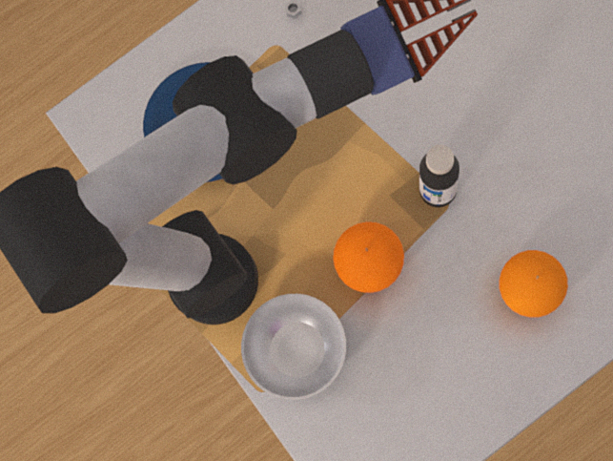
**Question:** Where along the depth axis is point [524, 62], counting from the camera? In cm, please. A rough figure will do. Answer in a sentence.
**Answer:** The z-distance from the camera to point [524, 62] is 122 cm.

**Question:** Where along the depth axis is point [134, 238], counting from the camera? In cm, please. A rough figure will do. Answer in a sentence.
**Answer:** The z-distance from the camera to point [134, 238] is 88 cm.

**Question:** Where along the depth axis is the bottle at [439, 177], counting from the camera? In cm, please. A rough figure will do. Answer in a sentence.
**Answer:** The z-distance from the camera to the bottle at [439, 177] is 108 cm.

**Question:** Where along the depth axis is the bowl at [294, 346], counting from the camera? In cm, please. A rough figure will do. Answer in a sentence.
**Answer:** The z-distance from the camera to the bowl at [294, 346] is 117 cm.

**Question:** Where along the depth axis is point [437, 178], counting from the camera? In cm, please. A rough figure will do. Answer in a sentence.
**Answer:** The z-distance from the camera to point [437, 178] is 109 cm.

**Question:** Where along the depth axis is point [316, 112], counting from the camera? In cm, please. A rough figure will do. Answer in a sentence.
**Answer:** The z-distance from the camera to point [316, 112] is 91 cm.

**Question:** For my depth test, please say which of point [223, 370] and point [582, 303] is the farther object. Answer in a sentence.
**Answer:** Between point [223, 370] and point [582, 303], the one lying at greater depth is point [223, 370].

